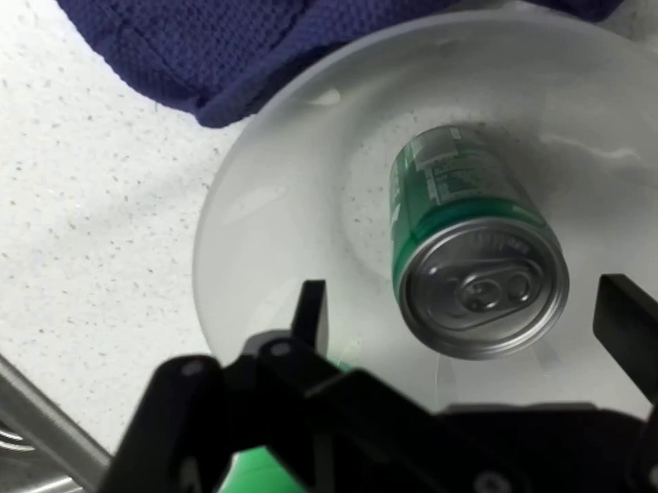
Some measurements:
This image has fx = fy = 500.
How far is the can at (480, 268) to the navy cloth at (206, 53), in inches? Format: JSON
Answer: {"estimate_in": 6.1}
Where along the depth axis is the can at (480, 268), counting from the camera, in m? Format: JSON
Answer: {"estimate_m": 0.158}
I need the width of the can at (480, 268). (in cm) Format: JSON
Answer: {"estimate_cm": 5.0}
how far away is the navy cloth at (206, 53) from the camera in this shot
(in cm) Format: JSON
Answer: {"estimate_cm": 22.3}
